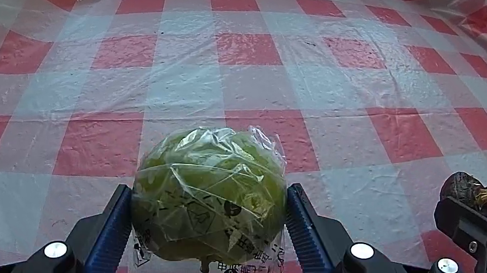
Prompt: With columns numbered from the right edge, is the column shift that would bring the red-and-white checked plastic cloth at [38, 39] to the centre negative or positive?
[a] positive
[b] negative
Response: b

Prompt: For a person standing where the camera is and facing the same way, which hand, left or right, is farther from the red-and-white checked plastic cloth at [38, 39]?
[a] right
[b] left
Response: a

